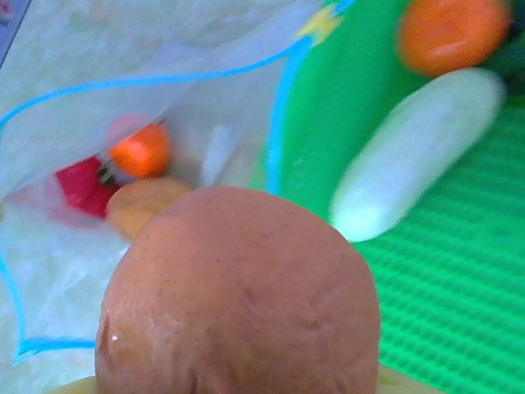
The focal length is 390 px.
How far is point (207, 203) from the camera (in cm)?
7.5
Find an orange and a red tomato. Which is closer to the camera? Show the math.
Orange: pixel (453, 30), depth ≈ 23.7 cm
Red tomato: pixel (85, 183), depth ≈ 34.4 cm
Comparison: 23.7 < 34.4
Closer to the camera: orange
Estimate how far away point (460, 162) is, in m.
0.261
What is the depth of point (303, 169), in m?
0.246
